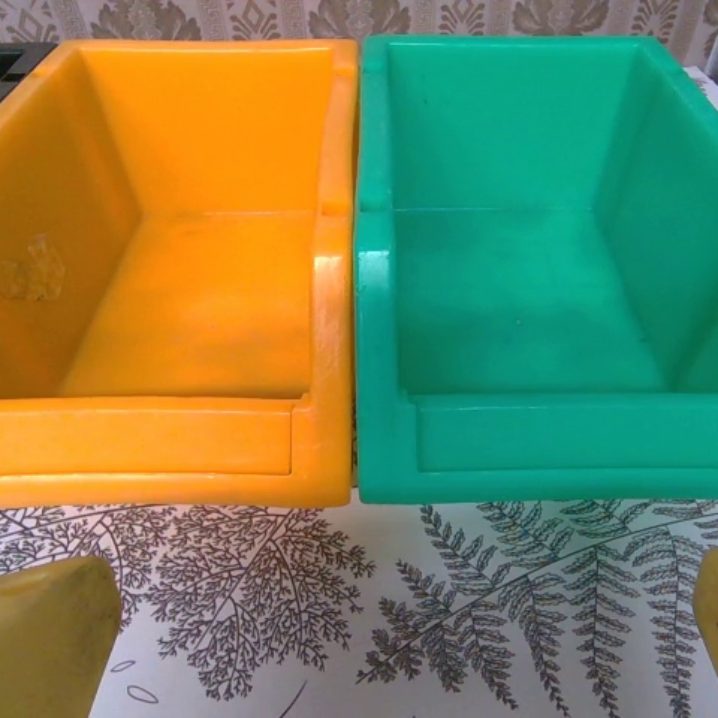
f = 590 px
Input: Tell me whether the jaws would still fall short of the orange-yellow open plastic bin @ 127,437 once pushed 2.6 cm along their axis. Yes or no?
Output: yes
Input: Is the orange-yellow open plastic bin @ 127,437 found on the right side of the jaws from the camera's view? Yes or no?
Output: no
